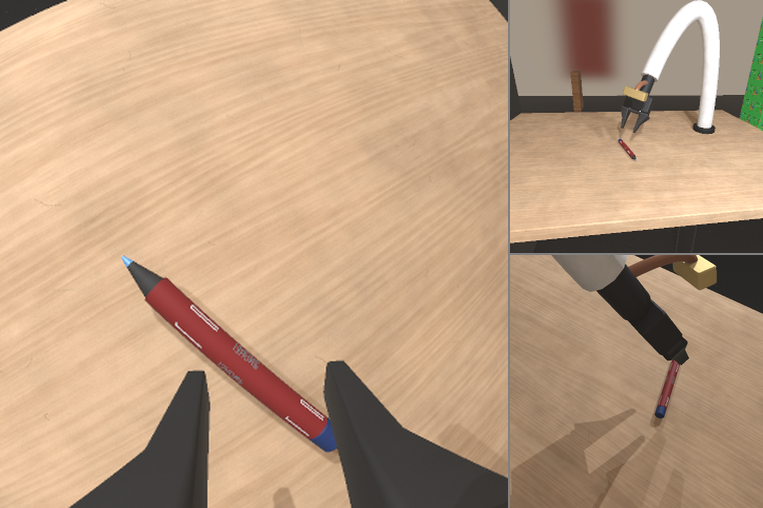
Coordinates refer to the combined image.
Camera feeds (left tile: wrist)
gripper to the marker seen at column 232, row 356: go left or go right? left
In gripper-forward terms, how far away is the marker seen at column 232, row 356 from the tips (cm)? approx. 5.0 centimetres
